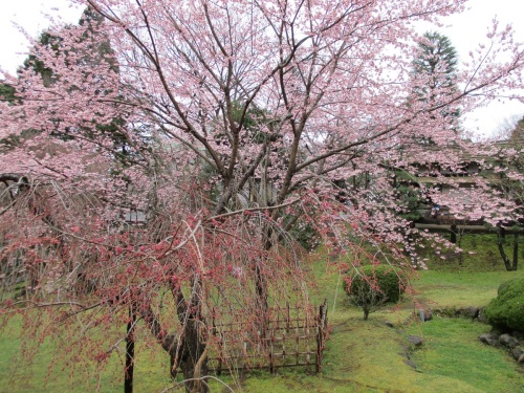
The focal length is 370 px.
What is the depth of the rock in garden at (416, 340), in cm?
765.2
